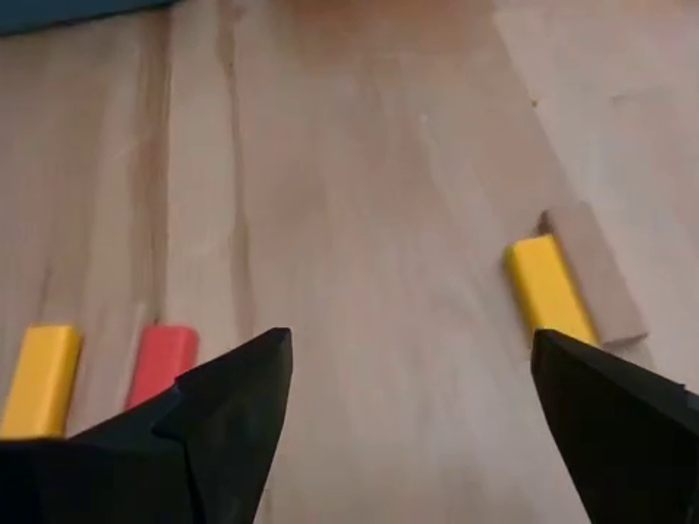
Input: How far away does the yellow block at pixel (549, 286) sit from the point where this was shot in cm? Return JSON.
Output: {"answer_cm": 22}
Input: Need the farther of the spot at pixel (545, 198) and the spot at pixel (581, 318) from the camera. Return JSON.
Output: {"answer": "spot at pixel (545, 198)"}
Input: Find the depth of the spot at pixel (415, 427). [cm] Return JSON.
Output: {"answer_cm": 22}
Input: Based on this photo, what's the distance between the spot at pixel (581, 318) and the yellow block at pixel (549, 286) in cm? Return JSON.
Output: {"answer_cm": 2}
